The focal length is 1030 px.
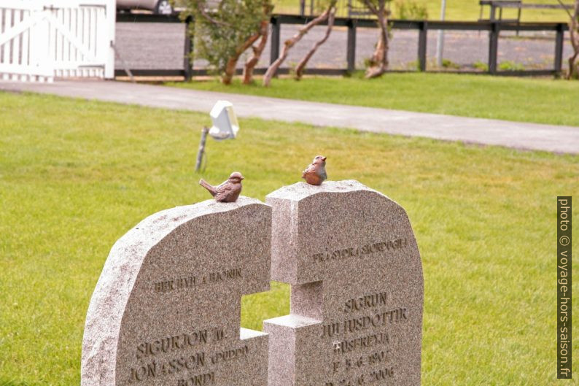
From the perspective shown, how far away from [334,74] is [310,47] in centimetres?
503

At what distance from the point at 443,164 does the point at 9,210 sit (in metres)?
5.28

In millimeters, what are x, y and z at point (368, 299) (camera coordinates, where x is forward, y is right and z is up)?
(4637, 358, -482)

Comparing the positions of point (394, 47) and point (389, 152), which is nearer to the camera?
point (389, 152)

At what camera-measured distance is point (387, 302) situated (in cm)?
474

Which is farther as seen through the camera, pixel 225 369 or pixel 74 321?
pixel 74 321

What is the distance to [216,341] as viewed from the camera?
13.2ft

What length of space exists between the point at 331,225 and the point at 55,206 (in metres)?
4.99

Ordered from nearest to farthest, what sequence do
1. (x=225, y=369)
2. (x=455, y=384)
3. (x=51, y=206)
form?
1. (x=225, y=369)
2. (x=455, y=384)
3. (x=51, y=206)

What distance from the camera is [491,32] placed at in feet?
83.9

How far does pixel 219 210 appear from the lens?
13.1ft

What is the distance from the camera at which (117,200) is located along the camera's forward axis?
9273 millimetres

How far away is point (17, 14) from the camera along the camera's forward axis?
39.3ft

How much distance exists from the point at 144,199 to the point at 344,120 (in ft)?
20.6

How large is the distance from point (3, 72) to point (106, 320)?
25.9ft

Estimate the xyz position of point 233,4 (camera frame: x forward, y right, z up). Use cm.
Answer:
(1838, -100, 339)

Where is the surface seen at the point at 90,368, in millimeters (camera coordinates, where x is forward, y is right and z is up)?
(3744, -726, -642)

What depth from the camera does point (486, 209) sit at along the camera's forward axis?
988cm

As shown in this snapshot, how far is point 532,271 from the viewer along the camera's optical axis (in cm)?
790

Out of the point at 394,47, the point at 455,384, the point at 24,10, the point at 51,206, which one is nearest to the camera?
the point at 455,384

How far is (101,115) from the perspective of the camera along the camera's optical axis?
13766 mm

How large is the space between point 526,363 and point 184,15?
14.1 metres

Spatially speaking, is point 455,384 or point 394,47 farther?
point 394,47
